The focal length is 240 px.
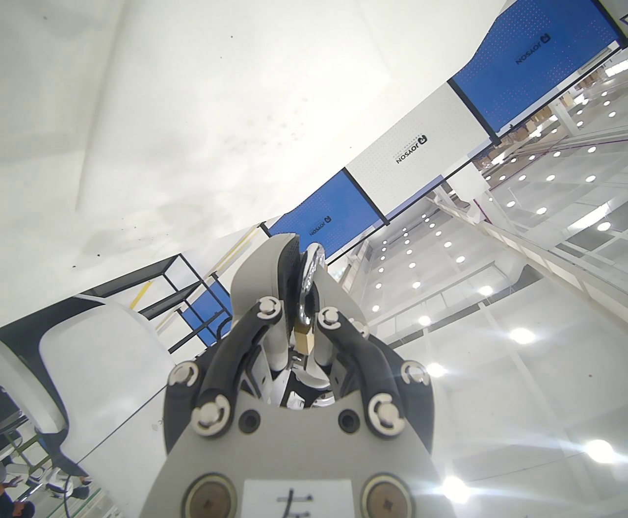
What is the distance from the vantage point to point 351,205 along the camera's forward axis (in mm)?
3275

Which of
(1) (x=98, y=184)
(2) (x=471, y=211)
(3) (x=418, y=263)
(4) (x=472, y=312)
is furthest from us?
(3) (x=418, y=263)

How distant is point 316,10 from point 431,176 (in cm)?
318.4

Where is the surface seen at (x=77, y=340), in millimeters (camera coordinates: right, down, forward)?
(-394, 140, 382)

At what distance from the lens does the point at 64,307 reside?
44.5 centimetres

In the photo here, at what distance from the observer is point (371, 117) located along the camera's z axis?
40.4cm

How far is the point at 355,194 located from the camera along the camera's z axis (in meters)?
3.208

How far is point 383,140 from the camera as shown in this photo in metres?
2.849

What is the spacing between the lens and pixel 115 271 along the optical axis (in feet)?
0.931

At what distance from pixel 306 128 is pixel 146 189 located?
0.181 metres

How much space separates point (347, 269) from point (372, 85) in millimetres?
11397

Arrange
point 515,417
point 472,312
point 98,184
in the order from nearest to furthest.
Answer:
point 98,184
point 515,417
point 472,312

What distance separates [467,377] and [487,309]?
248.1cm

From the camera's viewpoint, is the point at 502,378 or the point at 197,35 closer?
the point at 197,35

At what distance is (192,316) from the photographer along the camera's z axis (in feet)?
19.278

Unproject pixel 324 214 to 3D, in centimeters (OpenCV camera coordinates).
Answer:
(28.3, -66.5, 343.7)

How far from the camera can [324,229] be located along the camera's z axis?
351.7cm

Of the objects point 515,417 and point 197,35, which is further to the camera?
point 515,417

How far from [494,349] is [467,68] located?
8.129 metres

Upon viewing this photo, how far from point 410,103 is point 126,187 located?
0.587 meters

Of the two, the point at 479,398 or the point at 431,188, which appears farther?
the point at 479,398

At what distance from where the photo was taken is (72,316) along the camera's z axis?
1.399 feet

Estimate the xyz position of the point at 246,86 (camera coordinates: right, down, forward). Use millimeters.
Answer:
(-38, -113, 148)
